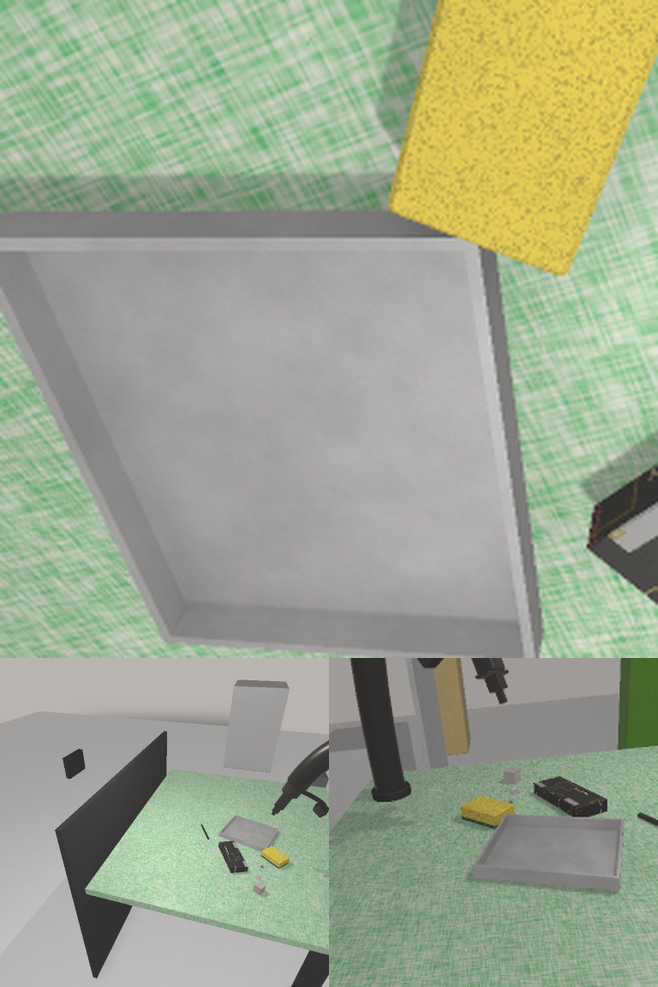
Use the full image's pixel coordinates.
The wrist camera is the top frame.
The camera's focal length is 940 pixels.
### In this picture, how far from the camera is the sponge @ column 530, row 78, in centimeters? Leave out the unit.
25.3

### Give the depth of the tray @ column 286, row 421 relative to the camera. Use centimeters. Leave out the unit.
38.6

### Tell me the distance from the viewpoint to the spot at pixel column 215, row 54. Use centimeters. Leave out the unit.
31.6

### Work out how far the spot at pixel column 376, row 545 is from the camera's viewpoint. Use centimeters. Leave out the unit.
40.8

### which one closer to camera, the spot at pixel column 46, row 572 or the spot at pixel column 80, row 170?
spot at pixel column 80, row 170

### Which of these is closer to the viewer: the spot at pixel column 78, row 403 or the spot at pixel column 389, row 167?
spot at pixel column 389, row 167

